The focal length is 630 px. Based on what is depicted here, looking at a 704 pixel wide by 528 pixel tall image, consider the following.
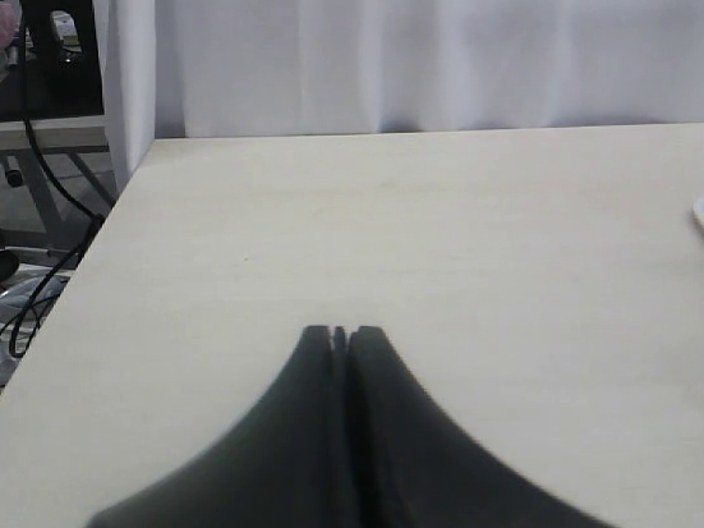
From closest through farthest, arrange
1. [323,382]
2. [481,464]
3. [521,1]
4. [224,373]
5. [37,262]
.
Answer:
[481,464] → [323,382] → [224,373] → [521,1] → [37,262]

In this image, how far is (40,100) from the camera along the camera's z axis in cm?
80.5

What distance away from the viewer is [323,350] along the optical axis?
0.355ft

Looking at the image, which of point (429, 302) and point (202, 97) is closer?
point (429, 302)

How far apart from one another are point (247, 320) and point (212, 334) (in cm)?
2.5

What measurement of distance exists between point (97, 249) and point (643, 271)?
421mm

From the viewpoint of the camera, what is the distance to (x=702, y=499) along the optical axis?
0.30 m

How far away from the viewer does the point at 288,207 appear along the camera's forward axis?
0.56 m

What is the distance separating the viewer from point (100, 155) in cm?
76.4

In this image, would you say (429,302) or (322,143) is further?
(322,143)

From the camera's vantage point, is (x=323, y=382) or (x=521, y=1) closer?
(x=323, y=382)

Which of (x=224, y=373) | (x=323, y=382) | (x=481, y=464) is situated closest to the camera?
(x=481, y=464)

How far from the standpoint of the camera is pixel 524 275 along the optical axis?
456mm

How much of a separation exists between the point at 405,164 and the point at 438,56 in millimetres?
119

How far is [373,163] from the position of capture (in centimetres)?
62.0

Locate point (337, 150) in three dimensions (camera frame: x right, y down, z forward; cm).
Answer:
(-1.5, -11.8, 64.8)

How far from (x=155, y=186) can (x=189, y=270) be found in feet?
0.51

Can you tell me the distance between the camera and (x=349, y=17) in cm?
61.3

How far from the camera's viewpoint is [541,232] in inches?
19.78

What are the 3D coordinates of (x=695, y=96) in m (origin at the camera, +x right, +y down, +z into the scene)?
(0.355, -0.173, 0.648)

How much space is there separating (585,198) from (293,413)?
1.670ft

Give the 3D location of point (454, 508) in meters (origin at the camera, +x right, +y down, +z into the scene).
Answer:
(0.010, 0.024, 0.063)

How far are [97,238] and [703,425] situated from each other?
0.46m
